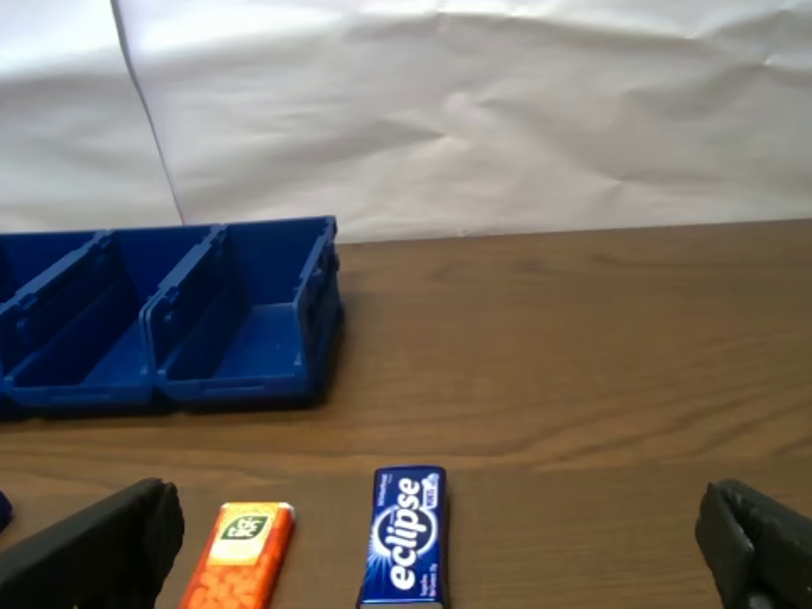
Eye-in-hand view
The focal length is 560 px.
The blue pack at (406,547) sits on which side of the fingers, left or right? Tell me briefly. Left!
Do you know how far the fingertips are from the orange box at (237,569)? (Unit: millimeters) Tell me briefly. 208 millimeters.
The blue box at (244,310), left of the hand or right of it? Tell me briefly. I'm going with left.
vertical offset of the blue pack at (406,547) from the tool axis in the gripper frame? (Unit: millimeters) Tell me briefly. Go 146 millimeters down.
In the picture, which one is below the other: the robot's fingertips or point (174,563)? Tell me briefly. In the picture, point (174,563) is below the robot's fingertips.
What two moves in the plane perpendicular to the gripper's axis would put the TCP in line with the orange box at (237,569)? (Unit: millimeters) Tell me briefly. You'd move 100 millimeters left and 156 millimeters down.
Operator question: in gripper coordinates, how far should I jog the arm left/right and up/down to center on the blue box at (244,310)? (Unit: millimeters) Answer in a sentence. It's 184 millimeters left and 156 millimeters down in the gripper's frame.
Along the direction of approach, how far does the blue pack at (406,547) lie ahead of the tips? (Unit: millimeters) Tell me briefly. The blue pack at (406,547) is 101 millimeters ahead.
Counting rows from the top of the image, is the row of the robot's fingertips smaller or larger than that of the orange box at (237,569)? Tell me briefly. The row number is smaller for the robot's fingertips.
